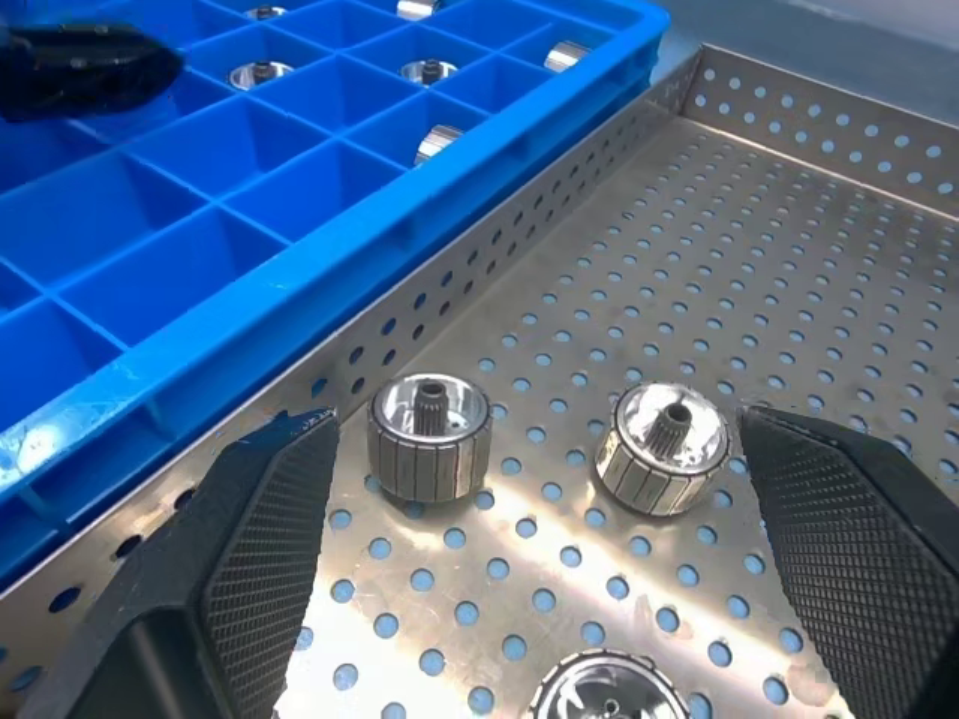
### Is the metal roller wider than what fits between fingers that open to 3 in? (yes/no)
No

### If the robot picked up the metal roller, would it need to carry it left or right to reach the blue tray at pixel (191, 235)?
Left

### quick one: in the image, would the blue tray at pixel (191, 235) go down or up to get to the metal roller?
Down

